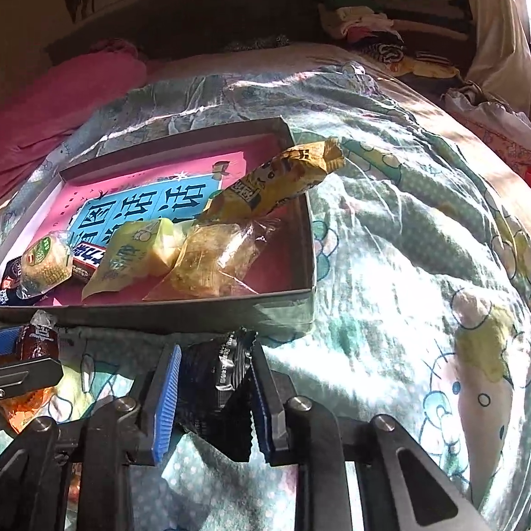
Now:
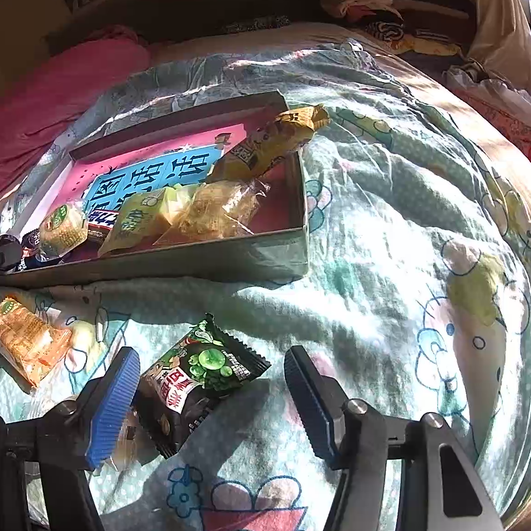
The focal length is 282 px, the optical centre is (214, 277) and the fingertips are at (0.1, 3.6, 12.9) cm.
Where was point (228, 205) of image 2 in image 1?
[223, 258]
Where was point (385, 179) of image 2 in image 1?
[395, 221]
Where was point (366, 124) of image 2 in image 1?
[374, 157]
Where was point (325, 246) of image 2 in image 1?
[330, 299]
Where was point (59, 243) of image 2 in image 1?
[42, 280]
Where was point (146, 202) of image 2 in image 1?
[138, 236]
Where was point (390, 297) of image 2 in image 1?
[397, 358]
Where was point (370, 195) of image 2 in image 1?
[378, 239]
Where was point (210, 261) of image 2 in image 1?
[204, 319]
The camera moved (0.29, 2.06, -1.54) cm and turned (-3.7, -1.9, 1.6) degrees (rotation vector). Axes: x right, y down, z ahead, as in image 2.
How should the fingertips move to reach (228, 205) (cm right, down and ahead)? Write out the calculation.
In image 1: (223, 258)
Lens distortion: small
With the camera's turn undone = (223, 258) rotated by (3.7, 1.9, -1.6) degrees = (232, 239)
Parallax in y = 239 - 205 = 34 px
Pixels from centre = 239 - 277 = -38 px
Depth = (focal length * move down - pixels from centre * move ahead) / parallax = (282 * 2.06 - (-38) * (-1.54)) / 34 = (580.92 - 58.52) / 34 = 522.4 / 34 = 15.4 cm
Right of the camera = (x - centre x) * depth / focal length = (228 - 214) * 15.4 / 282 = 0.8 cm
Down from the camera = (y - centre y) * depth / focal length = (205 - 277) * 15.4 / 282 = -3.9 cm
From the fingertips = (right, down, depth) - fingertips = (0.8, -3.9, 15.4) - (0.1, 3.6, 12.9) = (0.7, -7.5, 2.5) cm
Between the fingers? no
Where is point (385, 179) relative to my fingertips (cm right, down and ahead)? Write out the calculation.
In image 1: (395, 221)
Lens distortion: too large to triangulate
Estimated depth ~ 17.6 cm
Right of the camera ~ 13.1 cm
Down from the camera ~ -7.5 cm
From the fingertips = (right, down, depth) - fingertips = (13.1, -7.5, 17.6) - (0.1, 3.6, 12.9) = (13.0, -11.1, 4.7) cm
Between the fingers? no
